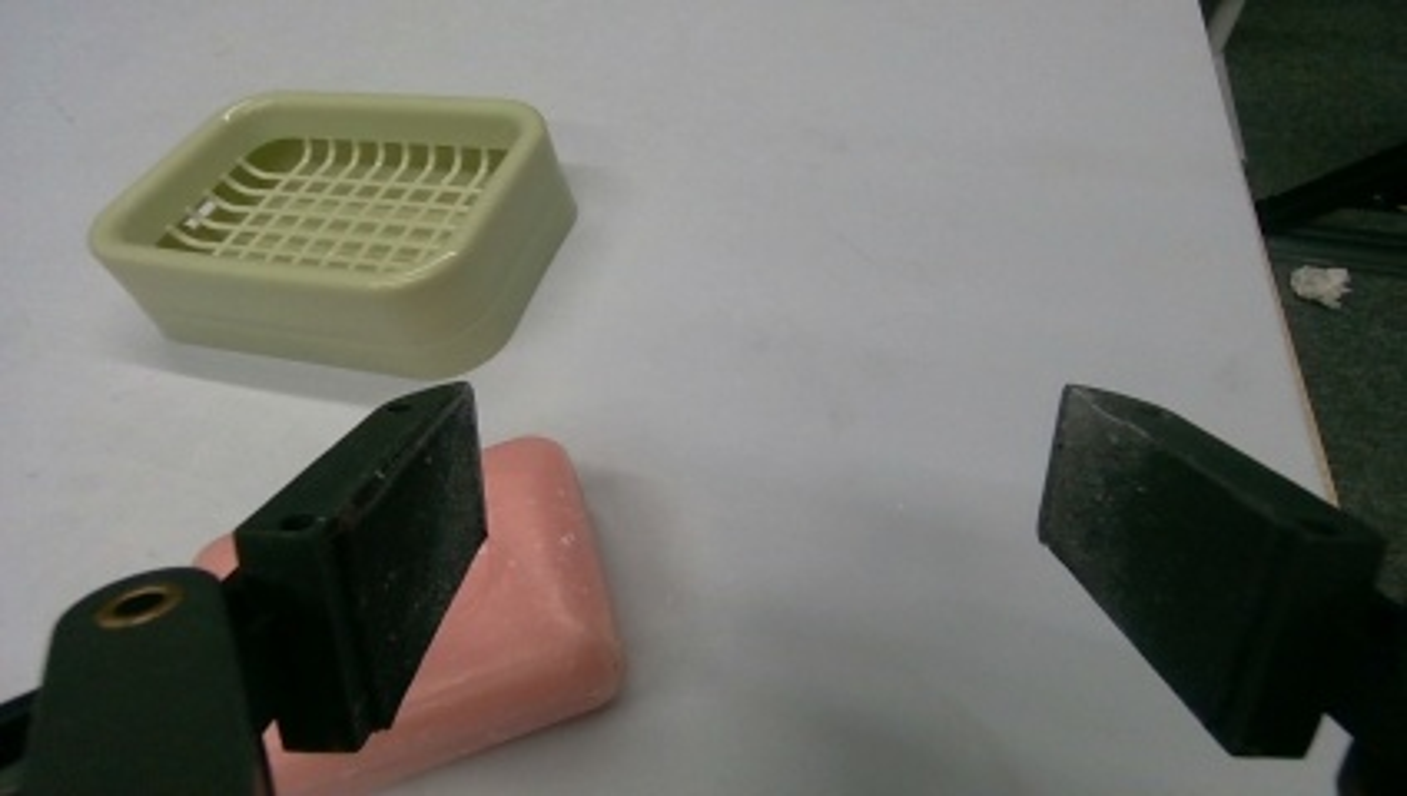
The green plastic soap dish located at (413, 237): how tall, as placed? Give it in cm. 3.3
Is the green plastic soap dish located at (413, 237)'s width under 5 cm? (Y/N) N
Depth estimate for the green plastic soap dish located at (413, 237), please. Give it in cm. 21.3
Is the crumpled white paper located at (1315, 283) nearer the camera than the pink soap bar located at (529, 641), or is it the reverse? pink soap bar
